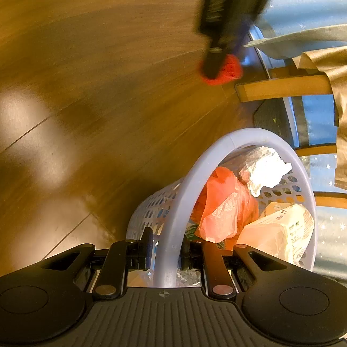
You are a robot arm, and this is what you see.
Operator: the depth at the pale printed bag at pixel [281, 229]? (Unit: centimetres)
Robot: 13.5
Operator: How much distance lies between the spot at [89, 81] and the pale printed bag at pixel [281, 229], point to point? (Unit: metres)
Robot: 0.294
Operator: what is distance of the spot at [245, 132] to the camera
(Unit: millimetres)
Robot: 151
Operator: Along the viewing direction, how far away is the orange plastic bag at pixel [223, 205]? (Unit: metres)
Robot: 0.138
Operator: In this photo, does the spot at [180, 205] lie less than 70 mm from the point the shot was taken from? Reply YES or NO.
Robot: NO
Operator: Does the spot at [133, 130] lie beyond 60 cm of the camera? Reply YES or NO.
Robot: NO
